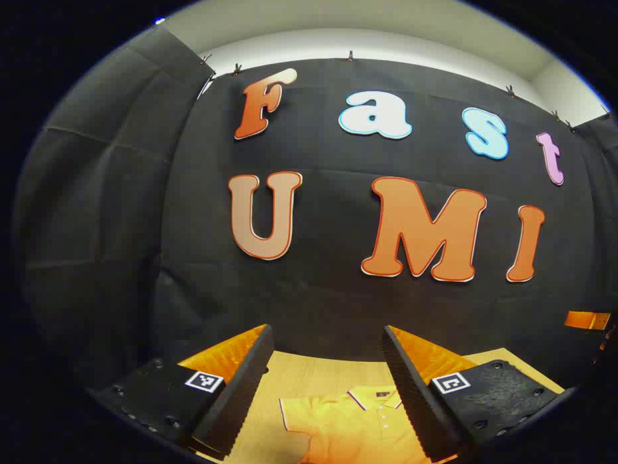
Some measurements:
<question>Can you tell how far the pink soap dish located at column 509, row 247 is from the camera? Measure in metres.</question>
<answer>not in this picture</answer>
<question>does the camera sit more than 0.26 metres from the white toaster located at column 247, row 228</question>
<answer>not visible</answer>
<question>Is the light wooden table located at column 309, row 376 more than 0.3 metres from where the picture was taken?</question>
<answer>yes</answer>
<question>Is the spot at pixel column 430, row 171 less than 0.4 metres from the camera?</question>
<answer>no</answer>
